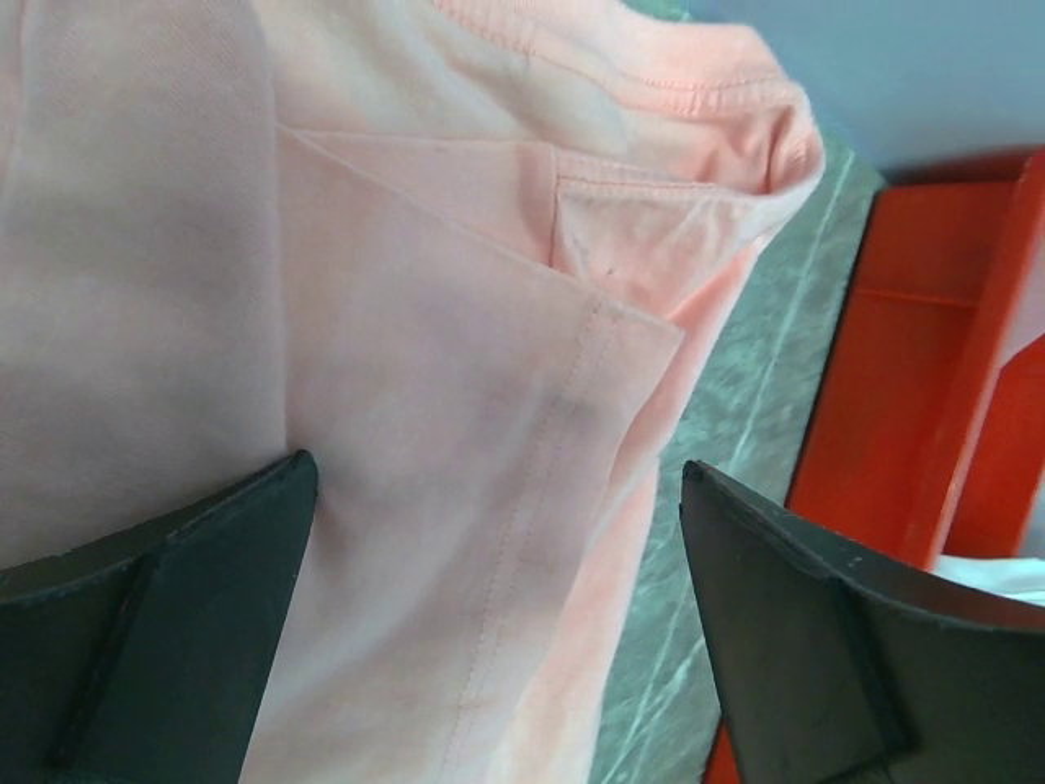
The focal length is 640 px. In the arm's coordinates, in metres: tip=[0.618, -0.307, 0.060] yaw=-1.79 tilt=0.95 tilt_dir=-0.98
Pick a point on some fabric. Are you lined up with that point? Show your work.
Fabric: at (436, 245)
Going straight down, the gripper lands at: (436, 447)
Offset right in the picture ≈ 0.001 m
Offset up in the picture ≈ 0.050 m
Picture right, in the arm's axes = (cos(yaw), sin(yaw)) = (cos(-1.79), sin(-1.79)) = (-0.217, -0.976)
Picture up, in the arm's axes = (-sin(yaw), cos(yaw)) = (0.976, -0.217)
Move = offset right × picture right + offset up × picture up = 0.001 × (-0.217, -0.976) + 0.050 × (0.976, -0.217) = (0.049, -0.012) m
Target = tip + move = (0.618, -0.307) + (0.049, -0.012) = (0.667, -0.319) m
Distance to move = √(0.049² + (-0.012)²) = 0.050 m
Lined up (within 0.02 m)? 0.050 ≥ 0.02, so no
